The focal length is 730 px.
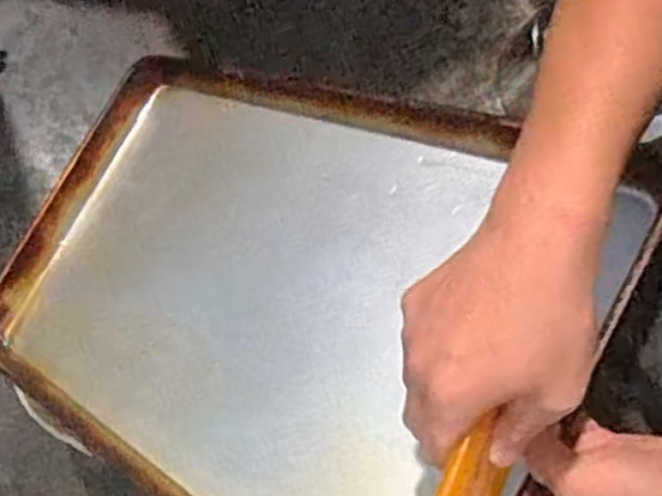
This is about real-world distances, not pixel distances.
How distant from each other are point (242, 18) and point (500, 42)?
560mm

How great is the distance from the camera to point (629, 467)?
469mm

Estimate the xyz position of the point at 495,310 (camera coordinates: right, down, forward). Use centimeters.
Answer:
(7.9, 3.2, 39.2)

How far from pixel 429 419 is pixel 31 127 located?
127.0 centimetres

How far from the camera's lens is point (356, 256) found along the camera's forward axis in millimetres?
707

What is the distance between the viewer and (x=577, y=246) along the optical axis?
0.383 m

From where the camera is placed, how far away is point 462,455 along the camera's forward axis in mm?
422

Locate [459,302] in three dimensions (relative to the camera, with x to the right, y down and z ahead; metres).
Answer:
(0.065, 0.029, 0.407)

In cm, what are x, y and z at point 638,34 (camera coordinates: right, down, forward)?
(15.0, -10.8, 40.8)

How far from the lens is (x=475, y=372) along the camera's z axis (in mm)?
395

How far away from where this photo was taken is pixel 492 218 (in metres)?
0.414

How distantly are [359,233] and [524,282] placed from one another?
33.3 cm

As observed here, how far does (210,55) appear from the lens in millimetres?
1660

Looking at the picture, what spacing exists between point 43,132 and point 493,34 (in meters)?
1.047

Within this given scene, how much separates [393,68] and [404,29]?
92 mm

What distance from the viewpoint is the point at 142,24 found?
157.4 centimetres

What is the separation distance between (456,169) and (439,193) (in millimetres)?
24

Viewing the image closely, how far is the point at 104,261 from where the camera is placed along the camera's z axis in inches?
32.77
